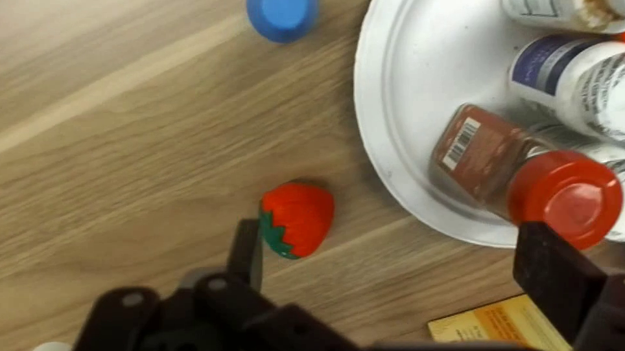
Query: Camera distance of the red plushy at (299, 217)? No need to be exact.
Result: I'd estimate 27 cm.
Query: Say the depth of the red-capped jar at (565, 197). No need to be exact.
Result: Maybe 19 cm.
Query: Judge whether point (150, 151) lies more than 20 cm away from the camera.
Result: yes
Query: If I'm looking through this camera, how far away is point (60, 118)? No need to be exact.
Result: It's about 28 cm away.
